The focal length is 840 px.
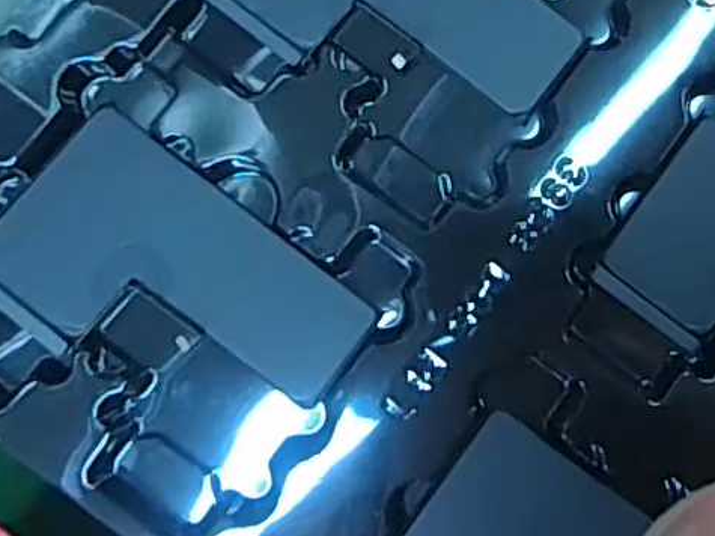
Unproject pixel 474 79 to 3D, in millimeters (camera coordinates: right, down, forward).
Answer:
(34, -54, 234)

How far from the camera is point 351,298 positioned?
23.9cm

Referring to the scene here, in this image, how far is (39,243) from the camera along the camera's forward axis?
246 millimetres

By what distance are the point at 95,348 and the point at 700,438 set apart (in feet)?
0.55

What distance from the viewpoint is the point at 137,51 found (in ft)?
0.79

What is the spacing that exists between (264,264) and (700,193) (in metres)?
0.12

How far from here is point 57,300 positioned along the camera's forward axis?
0.804 ft

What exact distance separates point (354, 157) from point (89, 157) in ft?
0.23

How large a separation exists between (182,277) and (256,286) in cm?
2.0

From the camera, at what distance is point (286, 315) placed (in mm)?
240

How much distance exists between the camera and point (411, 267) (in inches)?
9.29

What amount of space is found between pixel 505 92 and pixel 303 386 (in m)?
0.10

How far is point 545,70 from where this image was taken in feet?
0.76

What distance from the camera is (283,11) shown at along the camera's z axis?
0.24 meters

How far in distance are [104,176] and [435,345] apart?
0.10m

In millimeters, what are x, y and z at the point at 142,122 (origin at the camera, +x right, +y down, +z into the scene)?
(-57, -41, 241)

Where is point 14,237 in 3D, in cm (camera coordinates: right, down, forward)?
(-8.9, -1.0, 24.6)

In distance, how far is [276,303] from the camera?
0.789 ft
